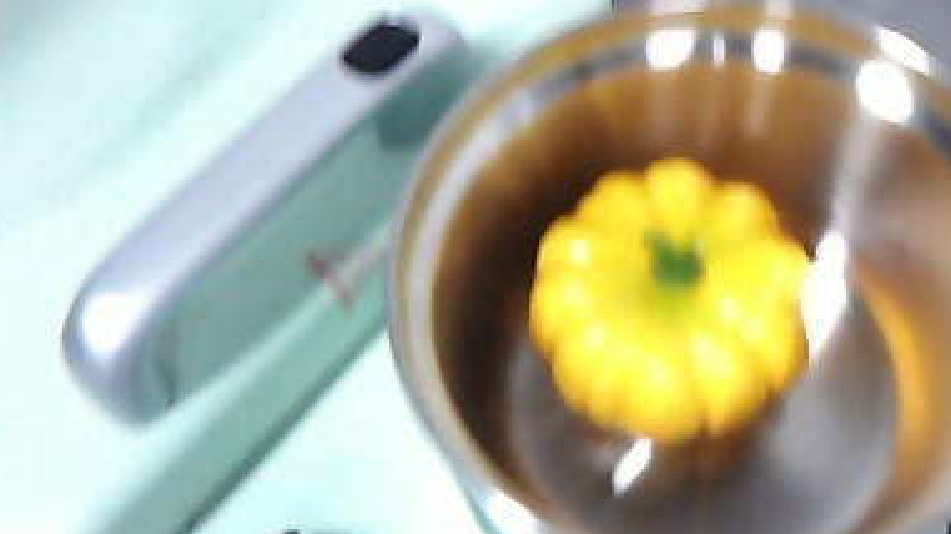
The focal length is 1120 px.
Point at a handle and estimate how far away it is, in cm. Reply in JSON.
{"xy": [385, 88], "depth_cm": 30.2}
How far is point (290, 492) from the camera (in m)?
0.33
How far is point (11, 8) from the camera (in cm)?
36.6
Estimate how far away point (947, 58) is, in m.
0.46
